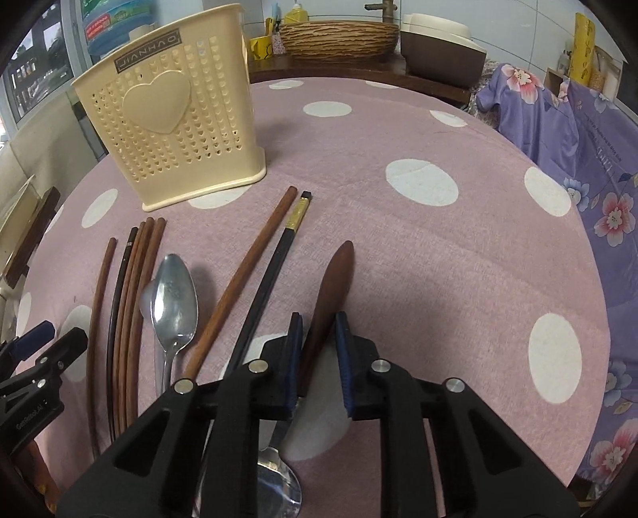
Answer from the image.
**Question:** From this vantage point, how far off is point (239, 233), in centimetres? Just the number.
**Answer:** 17.1

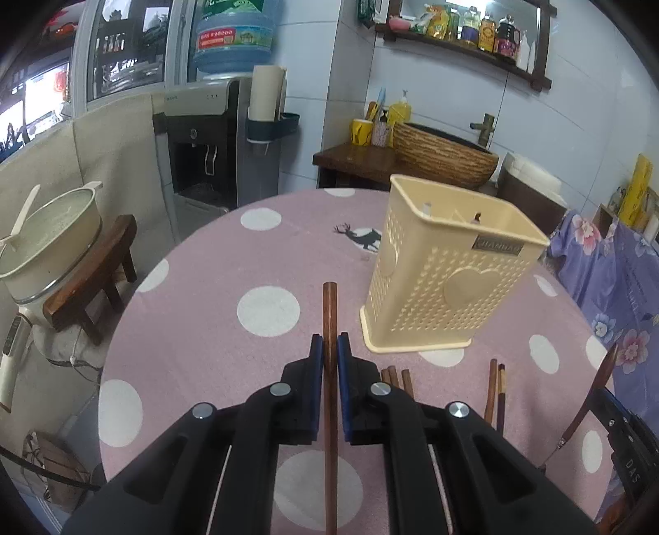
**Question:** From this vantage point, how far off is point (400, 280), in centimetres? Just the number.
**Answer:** 17.9

